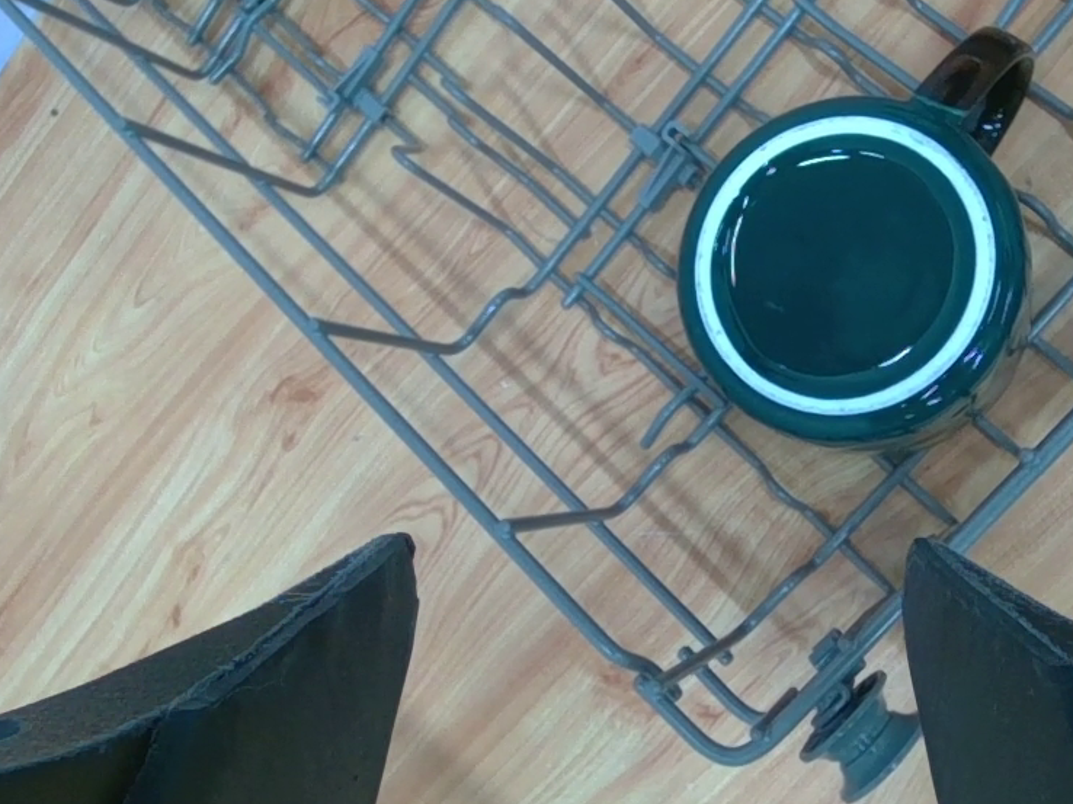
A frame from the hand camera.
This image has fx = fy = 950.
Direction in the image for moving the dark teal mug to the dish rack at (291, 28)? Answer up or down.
up
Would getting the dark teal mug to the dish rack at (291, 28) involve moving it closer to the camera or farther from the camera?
farther
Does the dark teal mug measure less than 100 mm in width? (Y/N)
Y.
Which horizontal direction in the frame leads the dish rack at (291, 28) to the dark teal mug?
right
